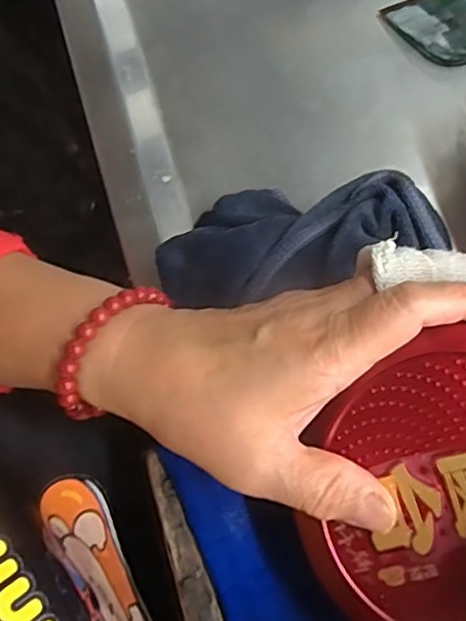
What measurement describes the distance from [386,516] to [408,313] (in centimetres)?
7.6

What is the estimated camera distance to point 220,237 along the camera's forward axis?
321mm

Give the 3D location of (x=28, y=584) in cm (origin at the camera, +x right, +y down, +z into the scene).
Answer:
(-7.7, 10.6, 26.1)

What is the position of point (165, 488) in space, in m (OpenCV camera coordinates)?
(-0.029, 0.084, 0.306)

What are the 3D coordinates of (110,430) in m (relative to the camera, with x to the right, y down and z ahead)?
(-0.067, 0.067, 0.366)

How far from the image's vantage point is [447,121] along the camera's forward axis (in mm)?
376

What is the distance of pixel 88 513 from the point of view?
35.5 centimetres

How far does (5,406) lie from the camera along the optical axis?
0.33 meters

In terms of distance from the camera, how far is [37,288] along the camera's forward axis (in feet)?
0.91

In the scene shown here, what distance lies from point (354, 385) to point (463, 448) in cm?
4.7

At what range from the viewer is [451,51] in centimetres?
37.2

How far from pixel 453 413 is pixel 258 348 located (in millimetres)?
79

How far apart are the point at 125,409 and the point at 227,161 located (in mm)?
191

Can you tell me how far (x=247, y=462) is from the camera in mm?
222

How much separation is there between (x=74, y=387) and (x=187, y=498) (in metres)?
0.08

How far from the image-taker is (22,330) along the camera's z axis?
0.27 m

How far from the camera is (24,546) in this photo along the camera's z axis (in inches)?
10.69

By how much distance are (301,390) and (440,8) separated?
1.014ft
